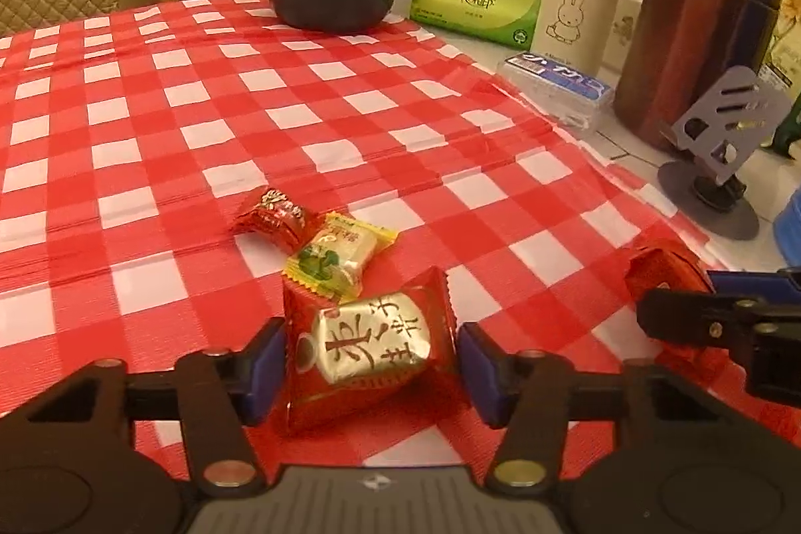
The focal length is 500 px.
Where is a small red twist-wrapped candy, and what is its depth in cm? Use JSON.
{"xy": [268, 212], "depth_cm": 20.4}
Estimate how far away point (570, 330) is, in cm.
19.3
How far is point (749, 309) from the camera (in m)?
0.117
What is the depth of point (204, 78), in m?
0.334
